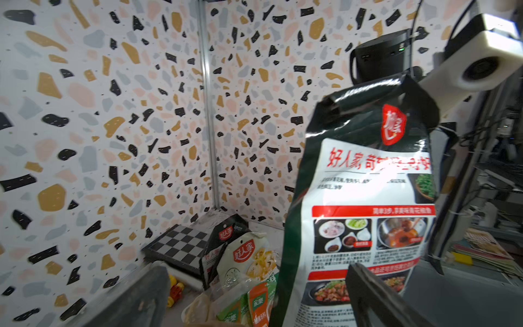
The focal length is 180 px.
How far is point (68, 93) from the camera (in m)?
0.47
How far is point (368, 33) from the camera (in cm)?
62.5
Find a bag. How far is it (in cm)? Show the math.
Pixel: (362, 210)
Edge pixels: (294, 193), (434, 216)
Apparent size = √((434 − 294)² + (216 − 193)²) = 142 px
Real size ≈ 10.9 cm
Distance = focal length × real size ÷ apparent size = 180 × 10.9 ÷ 142 = 13.8 cm
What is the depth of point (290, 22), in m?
0.71
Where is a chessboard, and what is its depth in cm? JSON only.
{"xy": [178, 247], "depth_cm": 71.3}
